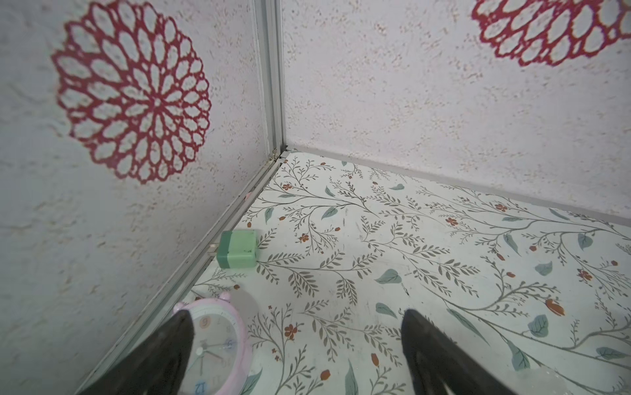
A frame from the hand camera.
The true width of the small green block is 5.0 cm.
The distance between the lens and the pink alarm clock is 20.1 cm.
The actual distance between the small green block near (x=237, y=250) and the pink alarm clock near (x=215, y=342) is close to 9.2 cm.
